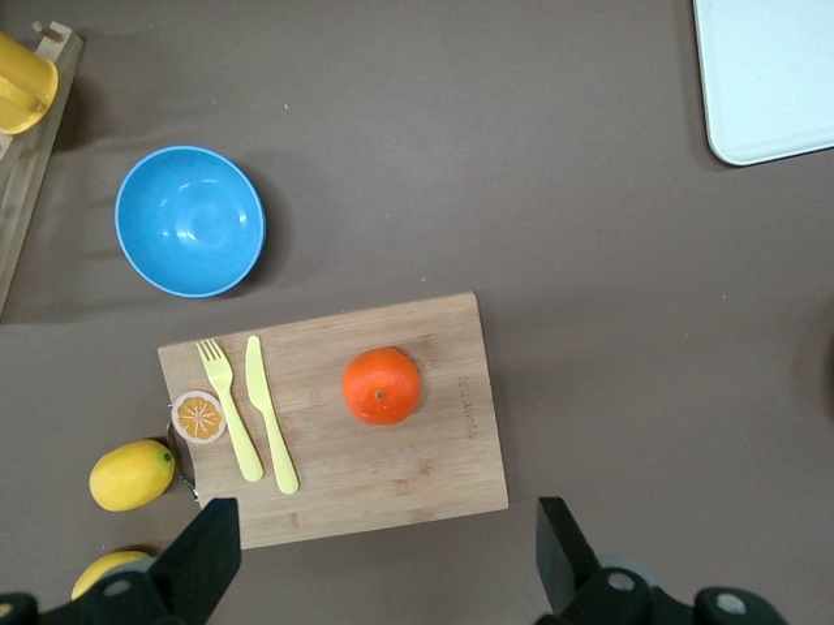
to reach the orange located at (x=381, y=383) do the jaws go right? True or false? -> False.
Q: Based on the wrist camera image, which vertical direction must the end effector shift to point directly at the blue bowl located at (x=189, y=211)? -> Up.
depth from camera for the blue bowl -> 19.5 inches.
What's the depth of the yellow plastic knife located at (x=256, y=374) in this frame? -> 20.4 inches.
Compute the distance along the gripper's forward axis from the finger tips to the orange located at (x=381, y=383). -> 12.0 inches.
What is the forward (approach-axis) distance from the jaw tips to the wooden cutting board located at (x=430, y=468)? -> 14.5 inches.
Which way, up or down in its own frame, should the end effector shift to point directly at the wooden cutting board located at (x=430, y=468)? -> Down.
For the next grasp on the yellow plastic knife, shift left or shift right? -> Left.
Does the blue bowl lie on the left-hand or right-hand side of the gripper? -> Left.
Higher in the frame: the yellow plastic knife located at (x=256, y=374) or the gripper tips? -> The yellow plastic knife located at (x=256, y=374).
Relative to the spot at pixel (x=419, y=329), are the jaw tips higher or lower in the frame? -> Lower.
